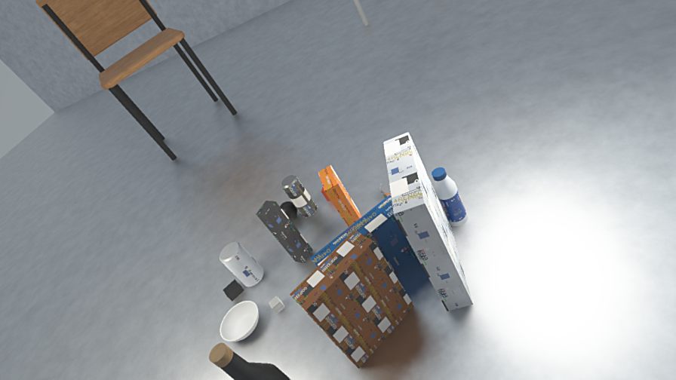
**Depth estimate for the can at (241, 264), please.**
1.108 m.

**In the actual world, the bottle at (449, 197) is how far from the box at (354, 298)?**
0.319 m.

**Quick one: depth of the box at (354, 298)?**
0.772 m.

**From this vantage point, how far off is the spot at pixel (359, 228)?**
0.896 m.

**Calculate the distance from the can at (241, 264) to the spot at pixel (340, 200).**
0.318 m.

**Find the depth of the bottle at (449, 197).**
0.927 m.

